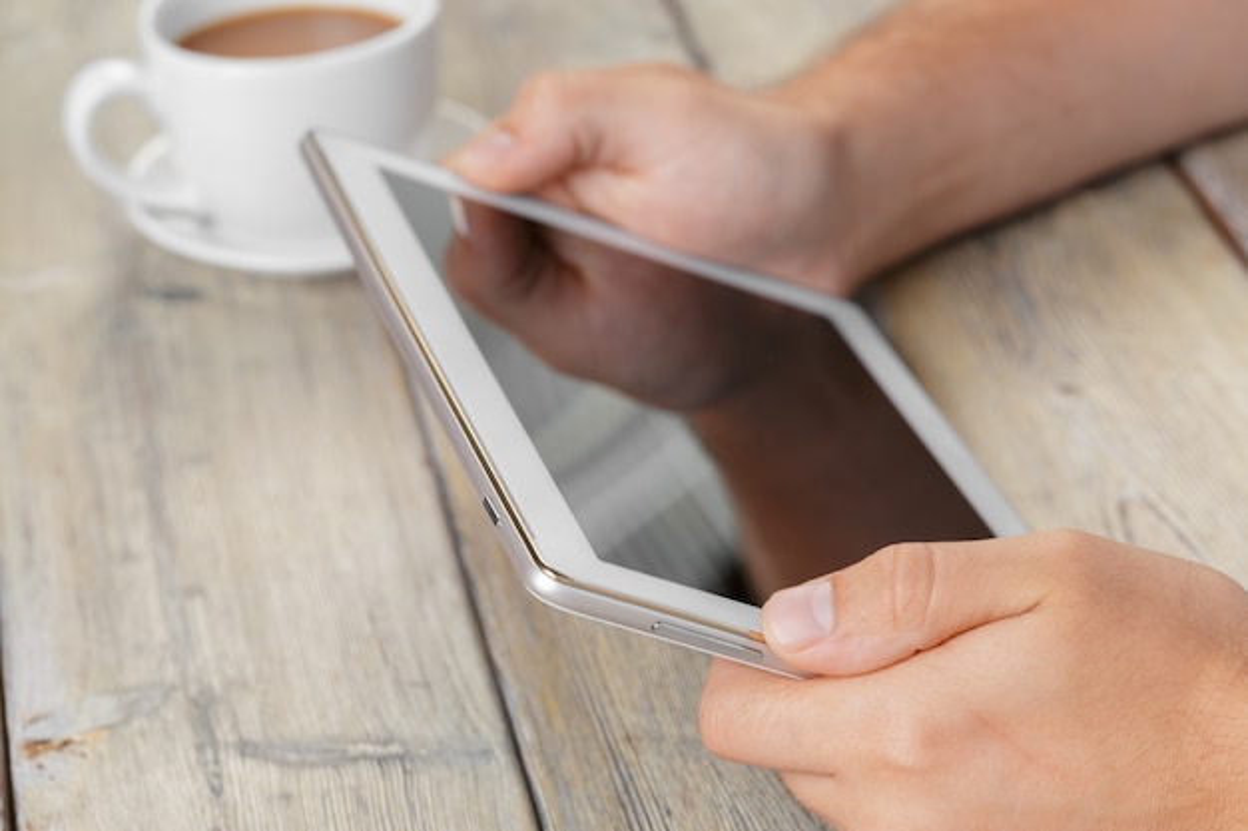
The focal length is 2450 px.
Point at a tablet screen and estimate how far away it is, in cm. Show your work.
Pixel: (672, 467)
Edge pixels: (391, 186), (989, 533)
Size in pixels = √((989 − 391)² + (533 − 186)²) = 691 px
True size ≈ 18.0 cm
Depth = focal length × true size / size in pixels = 2450 × 18.0 / 691 = 63.8 cm
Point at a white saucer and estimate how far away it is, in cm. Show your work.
Pixel: (274, 254)
Edge pixels: (154, 242), (485, 122)
Size in pixels = √((485 − 154)² + (242 − 122)²) = 352 px
True size ≈ 11.5 cm
Depth = focal length × true size / size in pixels = 2450 × 11.5 / 352 = 80.0 cm
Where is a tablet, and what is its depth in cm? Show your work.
Pixel: (597, 443)
Edge pixels: (304, 150), (1015, 533)
Size in pixels = √((1015 − 304)² + (533 − 150)²) = 808 px
True size ≈ 20.8 cm
Depth = focal length × true size / size in pixels = 2450 × 20.8 / 808 = 63.1 cm
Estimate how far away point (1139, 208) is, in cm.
82.4
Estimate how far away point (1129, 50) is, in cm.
82.9
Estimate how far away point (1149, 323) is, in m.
0.77
